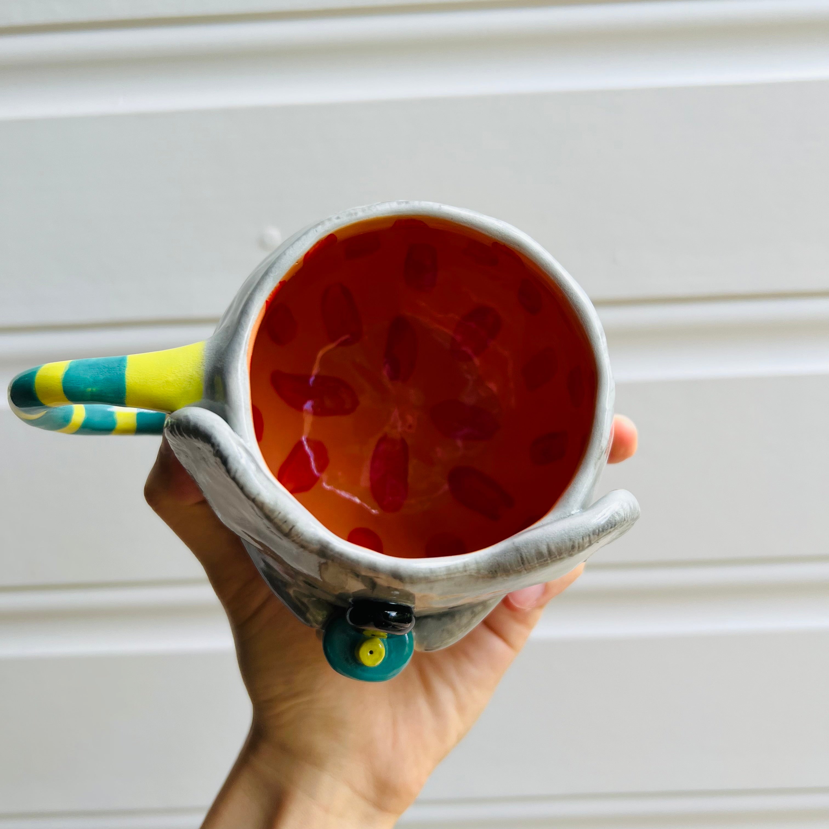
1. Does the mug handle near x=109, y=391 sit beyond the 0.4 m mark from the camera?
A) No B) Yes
A) No
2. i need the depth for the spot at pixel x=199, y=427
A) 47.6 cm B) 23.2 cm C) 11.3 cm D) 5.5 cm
B) 23.2 cm
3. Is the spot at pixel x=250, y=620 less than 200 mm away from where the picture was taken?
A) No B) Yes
A) No
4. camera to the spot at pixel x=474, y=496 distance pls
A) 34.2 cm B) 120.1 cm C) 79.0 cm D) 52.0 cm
A) 34.2 cm
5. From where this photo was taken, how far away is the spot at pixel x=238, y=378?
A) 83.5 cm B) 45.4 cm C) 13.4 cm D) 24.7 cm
D) 24.7 cm
